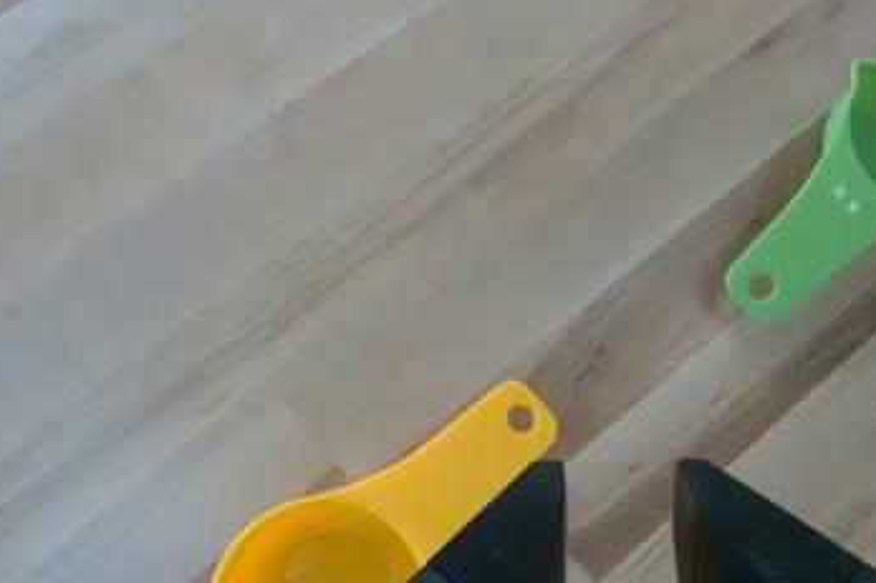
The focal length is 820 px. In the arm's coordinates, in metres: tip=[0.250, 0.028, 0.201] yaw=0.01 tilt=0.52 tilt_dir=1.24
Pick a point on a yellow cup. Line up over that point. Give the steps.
Yellow cup: pixel (331, 579)
Spot straight below the gripper: (477, 484)
Gap right in the picture ≈ -0.053 m
Gap up in the picture ≈ -0.033 m
Picture right, in the arm's axes = (cos(yaw), sin(yaw)) = (cos(0.01), sin(0.01)) = (1.000, 0.010)
Picture up, in the arm's axes = (-sin(yaw), cos(yaw)) = (-0.010, 1.000)
Move = gap right × picture right + gap up × picture up = -0.053 × (1.000, 0.010) + (-0.033) × (-0.010, 1.000) = (-0.053, -0.034) m
Goal = tip + move = (0.250, 0.028) + (-0.053, -0.034) = (0.197, -0.006) m
Length of the move = √((-0.053)² + (-0.034)²) = 0.063 m
Lined up already (within 0.02 m)? 0.063 ≥ 0.02, so no
